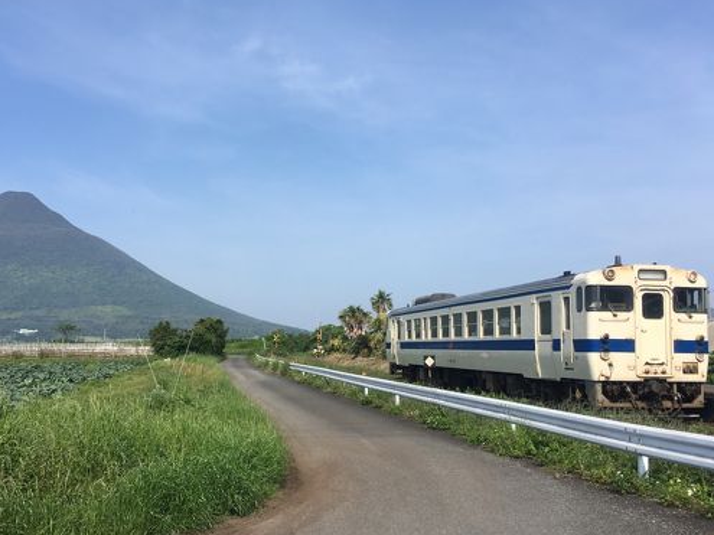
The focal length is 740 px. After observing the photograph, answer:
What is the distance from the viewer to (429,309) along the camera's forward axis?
2499 centimetres

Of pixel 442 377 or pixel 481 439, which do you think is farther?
pixel 442 377

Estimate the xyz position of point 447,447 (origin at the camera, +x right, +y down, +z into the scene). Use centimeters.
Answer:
(137, 272, 1121)

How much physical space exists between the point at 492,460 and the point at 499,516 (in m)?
3.18

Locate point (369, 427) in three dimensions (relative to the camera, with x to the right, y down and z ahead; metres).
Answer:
(0.25, 3.09, 14.26)

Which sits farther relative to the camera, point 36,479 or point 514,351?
point 514,351

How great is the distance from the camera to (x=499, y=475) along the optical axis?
29.1ft

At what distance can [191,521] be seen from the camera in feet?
21.4

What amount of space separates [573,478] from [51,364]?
2400 inches

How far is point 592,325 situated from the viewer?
47.0 feet

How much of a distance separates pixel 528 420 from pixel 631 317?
4.49 m

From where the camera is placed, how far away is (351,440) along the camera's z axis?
12.3 metres

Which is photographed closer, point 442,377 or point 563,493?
point 563,493

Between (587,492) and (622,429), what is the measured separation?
102 cm

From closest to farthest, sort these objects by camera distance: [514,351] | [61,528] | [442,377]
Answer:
[61,528]
[514,351]
[442,377]

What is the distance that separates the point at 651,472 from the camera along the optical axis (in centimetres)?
815

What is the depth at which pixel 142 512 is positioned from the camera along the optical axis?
624 cm

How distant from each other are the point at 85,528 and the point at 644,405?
1123cm

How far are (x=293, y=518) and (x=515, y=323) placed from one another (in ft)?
38.7

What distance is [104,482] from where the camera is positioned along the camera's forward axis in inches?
275

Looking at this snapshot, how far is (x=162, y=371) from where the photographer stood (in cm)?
3422

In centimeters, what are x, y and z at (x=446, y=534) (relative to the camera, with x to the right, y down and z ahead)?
(75, 224, 621)

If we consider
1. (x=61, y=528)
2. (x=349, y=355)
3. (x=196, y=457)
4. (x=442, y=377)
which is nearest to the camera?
(x=61, y=528)
